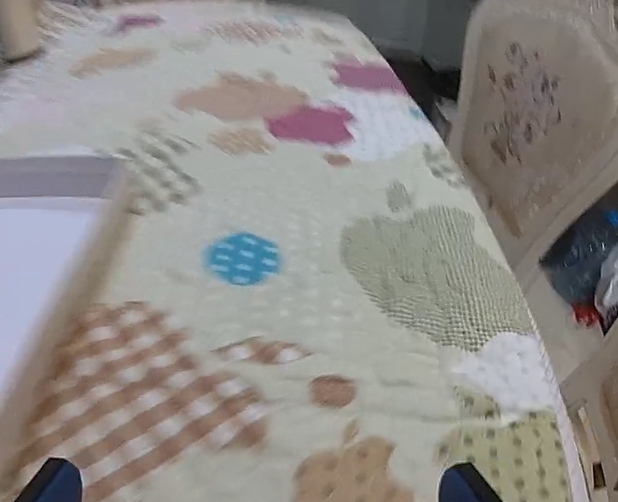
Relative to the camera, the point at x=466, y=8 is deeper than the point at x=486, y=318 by 205.1 cm.
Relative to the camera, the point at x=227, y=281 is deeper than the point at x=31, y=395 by 7.5 cm.
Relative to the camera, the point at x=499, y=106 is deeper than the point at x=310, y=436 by 56.8 cm.
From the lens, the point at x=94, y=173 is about 27.1 cm away.
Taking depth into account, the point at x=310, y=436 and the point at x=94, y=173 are 21.7 cm apart.
